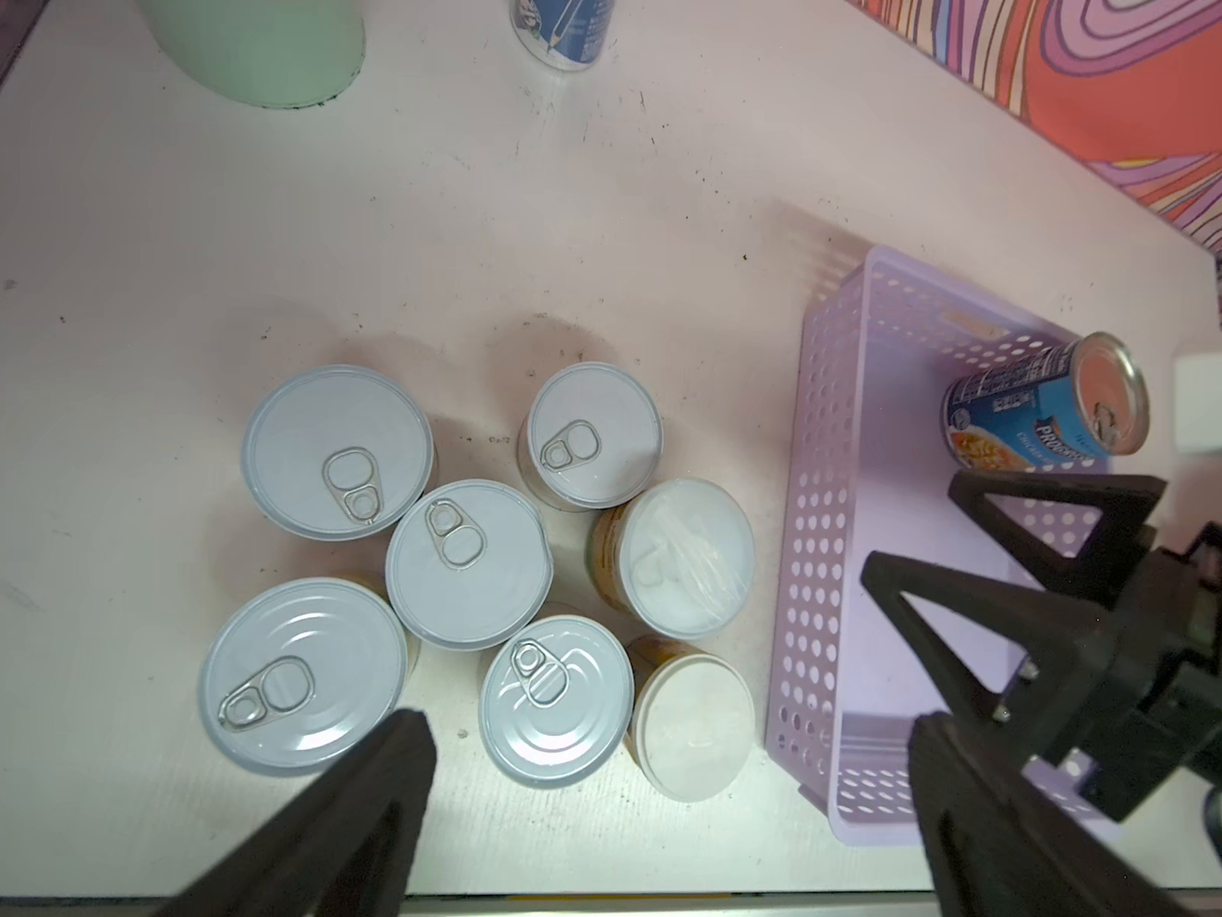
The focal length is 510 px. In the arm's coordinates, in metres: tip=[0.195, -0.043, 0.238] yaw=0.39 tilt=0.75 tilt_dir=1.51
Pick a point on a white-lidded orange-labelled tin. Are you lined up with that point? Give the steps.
White-lidded orange-labelled tin: pixel (693, 724)
Going straight down, the gripper lands at: (538, 626)
Error right in the image ≈ 0.078 m
Error up in the image ≈ -0.047 m
Image right, in the arm's axes = (cos(yaw), sin(yaw)) = (cos(0.39), sin(0.39)) = (0.925, 0.380)
Image up, in the arm's axes = (-sin(yaw), cos(yaw)) = (-0.380, 0.925)
Move = error right * image right + error up * image up = 0.078 * (0.925, 0.380) + (-0.047) * (-0.380, 0.925) = (0.090, -0.014) m
Target = tip + move = (0.195, -0.043) + (0.090, -0.014) = (0.285, -0.057) m
Distance to move = sqrt(0.090^2 + (-0.014)^2) = 0.091 m
Lined up (within 0.02 m)? 0.091 >= 0.02, so no
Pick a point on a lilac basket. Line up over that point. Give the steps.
Lilac basket: pixel (907, 329)
Going straight down, the gripper lands at: (538, 626)
Error right in the image ≈ 0.293 m
Error up in the image ≈ 0.200 m
Image right, in the arm's axes = (cos(yaw), sin(yaw)) = (cos(0.39), sin(0.39)) = (0.925, 0.380)
Image up, in the arm's axes = (-sin(yaw), cos(yaw)) = (-0.380, 0.925)
Move = error right * image right + error up * image up = 0.293 * (0.925, 0.380) + 0.200 * (-0.380, 0.925) = (0.195, 0.296) m
Target = tip + move = (0.195, -0.043) + (0.195, 0.296) = (0.390, 0.253) m
Distance to move = sqrt(0.195^2 + 0.296^2) = 0.354 m
Already lined up (within 0.02 m)? 0.354 >= 0.02, so no
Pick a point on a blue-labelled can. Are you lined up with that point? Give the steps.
Blue-labelled can: pixel (1055, 409)
Going straight down, the gripper lands at: (538, 626)
Error right in the image ≈ 0.353 m
Error up in the image ≈ 0.125 m
Image right, in the arm's axes = (cos(yaw), sin(yaw)) = (cos(0.39), sin(0.39)) = (0.925, 0.380)
Image up, in the arm's axes = (-sin(yaw), cos(yaw)) = (-0.380, 0.925)
Move = error right * image right + error up * image up = 0.353 * (0.925, 0.380) + 0.125 * (-0.380, 0.925) = (0.279, 0.250) m
Target = tip + move = (0.195, -0.043) + (0.279, 0.250) = (0.474, 0.207) m
Distance to move = sqrt(0.279^2 + 0.250^2) = 0.375 m
Lined up (within 0.02 m)? 0.375 >= 0.02, so no
